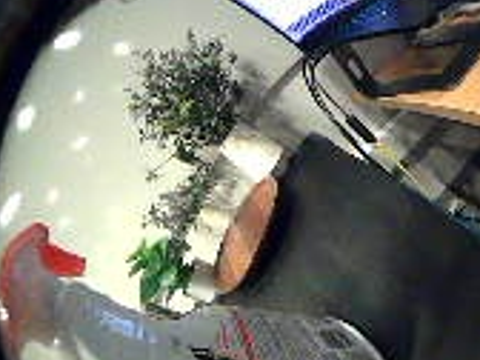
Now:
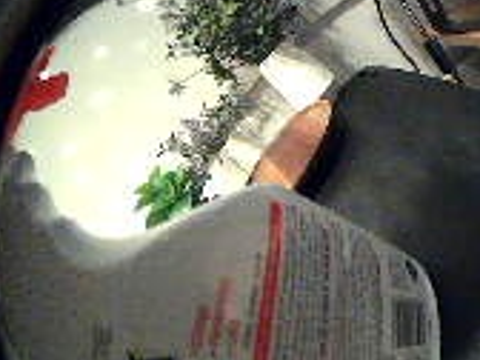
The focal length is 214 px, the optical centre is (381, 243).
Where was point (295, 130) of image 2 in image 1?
[254, 201]
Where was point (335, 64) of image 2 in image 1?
[286, 132]
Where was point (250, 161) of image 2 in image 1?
[221, 226]
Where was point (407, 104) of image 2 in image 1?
[332, 182]
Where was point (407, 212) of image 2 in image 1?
[325, 280]
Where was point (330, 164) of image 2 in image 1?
[281, 234]
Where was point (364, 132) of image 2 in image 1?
[303, 207]
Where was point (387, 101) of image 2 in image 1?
[320, 177]
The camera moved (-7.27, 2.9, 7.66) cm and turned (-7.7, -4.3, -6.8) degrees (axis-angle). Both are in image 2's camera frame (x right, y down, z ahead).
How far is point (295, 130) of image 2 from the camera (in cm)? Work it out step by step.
In image 1: (254, 201)
Lens distortion: too large to triangulate
Depth by eye ≈ 35.8 cm
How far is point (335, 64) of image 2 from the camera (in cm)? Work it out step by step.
In image 1: (286, 132)
Lens distortion: too large to triangulate
Depth by eye ≈ 42.0 cm
